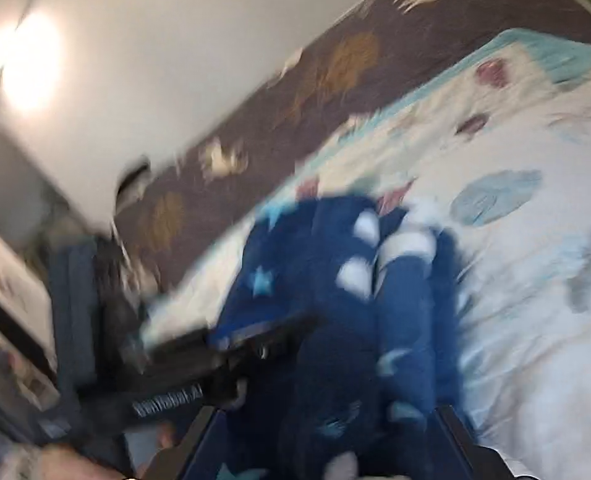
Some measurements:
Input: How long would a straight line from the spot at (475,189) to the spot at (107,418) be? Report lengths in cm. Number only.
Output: 42.4
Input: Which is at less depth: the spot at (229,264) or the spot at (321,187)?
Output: spot at (321,187)
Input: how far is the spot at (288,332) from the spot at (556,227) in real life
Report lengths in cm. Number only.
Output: 24.4
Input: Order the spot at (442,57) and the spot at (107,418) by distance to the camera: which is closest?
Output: spot at (107,418)
